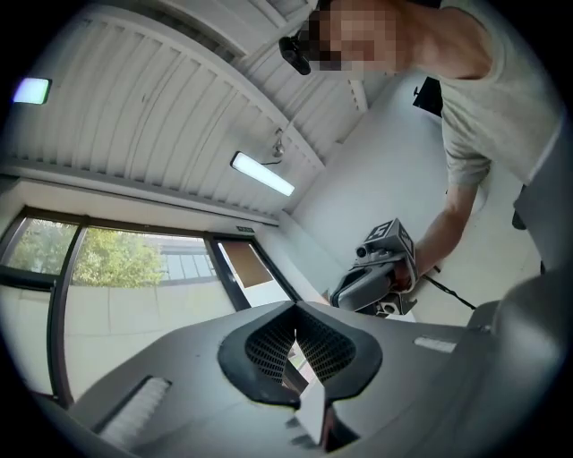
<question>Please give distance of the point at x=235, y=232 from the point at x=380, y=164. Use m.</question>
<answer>2.8 metres</answer>
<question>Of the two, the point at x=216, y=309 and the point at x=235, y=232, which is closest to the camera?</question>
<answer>The point at x=216, y=309</answer>
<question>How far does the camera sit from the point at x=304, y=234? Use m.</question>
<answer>2.6 metres</answer>
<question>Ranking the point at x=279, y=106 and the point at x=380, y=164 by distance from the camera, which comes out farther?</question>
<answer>The point at x=380, y=164</answer>
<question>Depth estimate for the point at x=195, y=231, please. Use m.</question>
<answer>1.7 metres</answer>
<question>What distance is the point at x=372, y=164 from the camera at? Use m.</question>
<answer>2.1 metres</answer>
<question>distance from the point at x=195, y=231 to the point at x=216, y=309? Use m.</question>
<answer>1.1 metres</answer>
